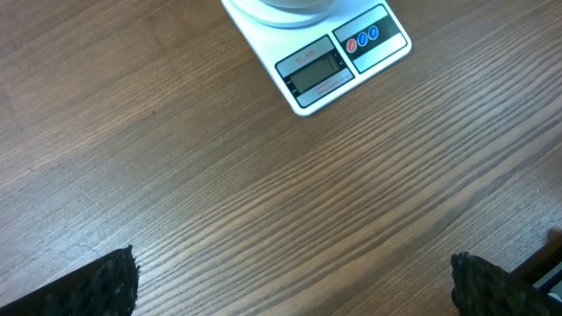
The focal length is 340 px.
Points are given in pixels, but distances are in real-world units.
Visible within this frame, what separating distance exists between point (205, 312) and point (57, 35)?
0.330 metres

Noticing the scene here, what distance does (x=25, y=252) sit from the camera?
337mm

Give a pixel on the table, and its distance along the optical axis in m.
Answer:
(279, 201), 0.347 m

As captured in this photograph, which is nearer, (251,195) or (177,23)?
(251,195)

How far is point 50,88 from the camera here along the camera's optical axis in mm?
364

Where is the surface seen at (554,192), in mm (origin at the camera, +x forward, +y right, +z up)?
(350, 298, -37)

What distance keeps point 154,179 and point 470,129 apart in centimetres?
34.0

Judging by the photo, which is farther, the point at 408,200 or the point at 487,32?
the point at 487,32

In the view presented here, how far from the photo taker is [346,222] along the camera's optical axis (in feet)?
1.127

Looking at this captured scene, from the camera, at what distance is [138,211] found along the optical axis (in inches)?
13.55

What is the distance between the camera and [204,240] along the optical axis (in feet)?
1.116

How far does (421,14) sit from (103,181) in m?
0.393

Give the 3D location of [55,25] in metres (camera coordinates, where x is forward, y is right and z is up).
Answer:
(0.376, -0.243, 0.144)

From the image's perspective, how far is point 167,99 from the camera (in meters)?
0.363

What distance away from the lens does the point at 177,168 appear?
0.351m

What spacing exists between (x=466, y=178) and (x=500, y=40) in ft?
0.570

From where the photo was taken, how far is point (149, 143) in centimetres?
35.5
